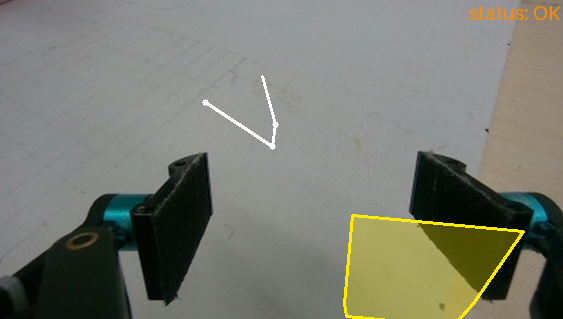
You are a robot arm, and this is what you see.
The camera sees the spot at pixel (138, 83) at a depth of 243 millimetres.
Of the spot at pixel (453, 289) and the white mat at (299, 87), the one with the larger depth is the white mat at (299, 87).
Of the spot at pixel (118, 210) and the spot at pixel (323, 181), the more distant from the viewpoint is the spot at pixel (323, 181).
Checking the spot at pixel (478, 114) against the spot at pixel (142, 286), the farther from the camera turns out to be the spot at pixel (478, 114).
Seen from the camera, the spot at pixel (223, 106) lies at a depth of 219 millimetres.
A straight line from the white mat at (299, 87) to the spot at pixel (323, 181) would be 92 millimetres long.
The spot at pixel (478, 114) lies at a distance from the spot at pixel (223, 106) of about 185 millimetres.
